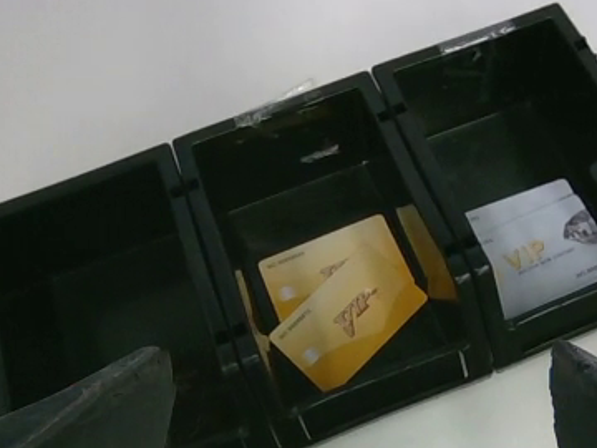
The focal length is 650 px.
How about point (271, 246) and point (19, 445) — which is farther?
point (271, 246)

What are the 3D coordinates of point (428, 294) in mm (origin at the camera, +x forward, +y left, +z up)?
(386, -79, -43)

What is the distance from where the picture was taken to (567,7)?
48.0 centimetres

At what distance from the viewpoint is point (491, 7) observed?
0.491 meters

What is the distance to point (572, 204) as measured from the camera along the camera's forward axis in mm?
396

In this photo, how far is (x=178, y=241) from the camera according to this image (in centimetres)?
42.9

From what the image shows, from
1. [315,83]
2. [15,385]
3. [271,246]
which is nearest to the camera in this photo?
[15,385]

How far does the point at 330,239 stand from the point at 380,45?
0.166 metres

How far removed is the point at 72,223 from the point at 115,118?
0.132 m

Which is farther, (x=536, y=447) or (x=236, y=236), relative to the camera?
(x=236, y=236)

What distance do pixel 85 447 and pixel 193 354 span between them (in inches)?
11.62

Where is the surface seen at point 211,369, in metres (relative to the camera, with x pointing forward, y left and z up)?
(0.386, 0.051, -0.087)

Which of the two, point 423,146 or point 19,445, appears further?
point 423,146

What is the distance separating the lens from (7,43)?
0.550m

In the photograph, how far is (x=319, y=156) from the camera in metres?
0.412

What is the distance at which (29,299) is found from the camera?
0.385 m

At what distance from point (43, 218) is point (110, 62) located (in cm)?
18.9

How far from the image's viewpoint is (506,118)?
429mm

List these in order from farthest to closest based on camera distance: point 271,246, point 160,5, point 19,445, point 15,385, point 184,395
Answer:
1. point 160,5
2. point 271,246
3. point 184,395
4. point 15,385
5. point 19,445

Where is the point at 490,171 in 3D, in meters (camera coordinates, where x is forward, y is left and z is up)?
(0.418, -0.125, 0.034)

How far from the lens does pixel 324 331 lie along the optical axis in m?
0.386

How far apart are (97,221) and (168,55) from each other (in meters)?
0.178

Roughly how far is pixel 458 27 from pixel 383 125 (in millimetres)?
173
